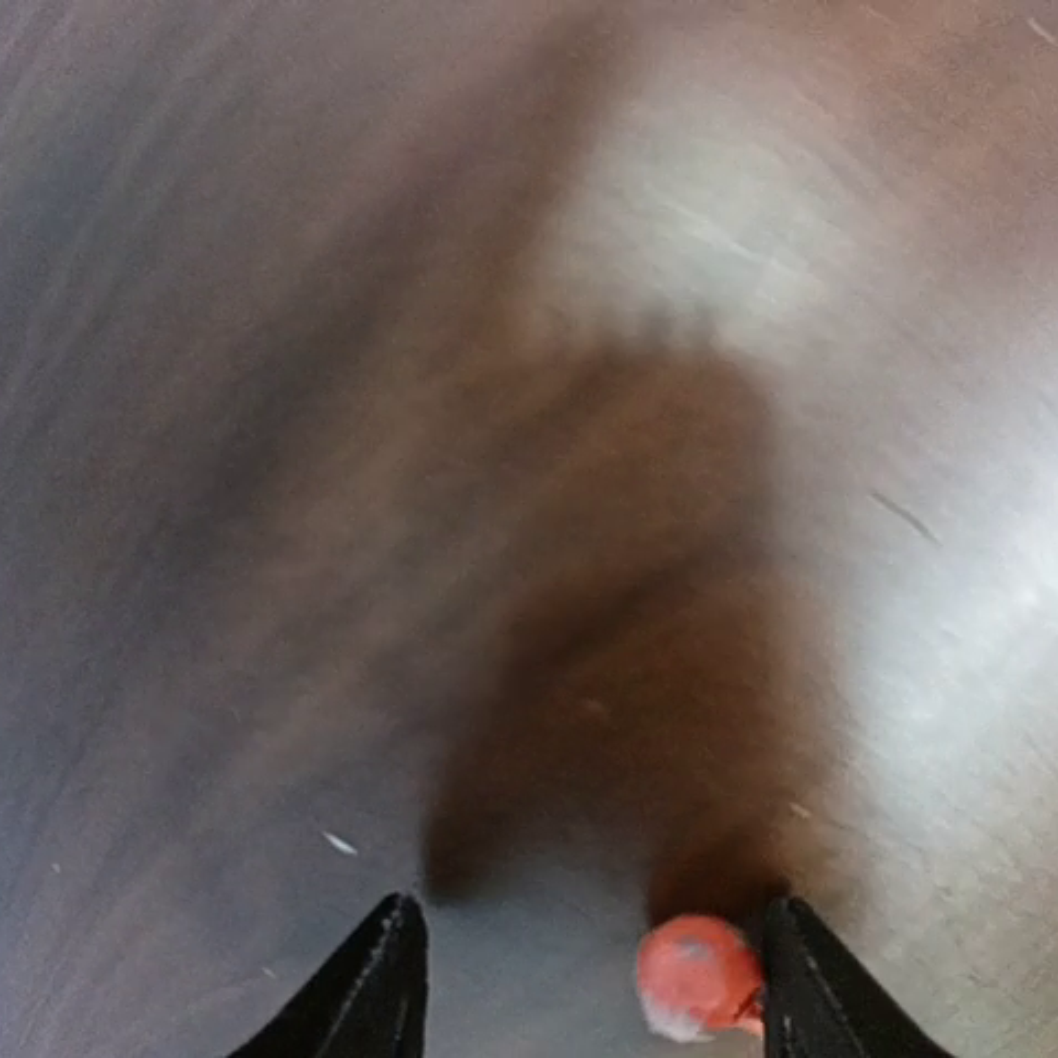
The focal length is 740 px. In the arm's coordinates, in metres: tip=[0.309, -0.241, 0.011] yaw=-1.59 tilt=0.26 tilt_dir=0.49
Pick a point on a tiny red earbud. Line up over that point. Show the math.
Tiny red earbud: at (697, 975)
Spot straight below the gripper: (596, 923)
Offset right in the image ≈ 0.015 m
Offset up in the image ≈ -0.003 m
Image right, in the arm's axes = (cos(yaw), sin(yaw)) = (cos(-1.59), sin(-1.59)) = (-0.019, -1.000)
Image up, in the arm's axes = (-sin(yaw), cos(yaw)) = (1.000, -0.019)
Move = offset right * image right + offset up * image up = 0.015 * (-0.019, -1.000) + (-0.003) * (1.000, -0.019) = (-0.003, -0.015) m
Target = tip + move = (0.309, -0.241) + (-0.003, -0.015) = (0.306, -0.256) m
Length of the move = sqrt((-0.003)^2 + (-0.015)^2) = 0.015 m
Lined up already (within 0.02 m)? 0.015 < 0.02, so yes
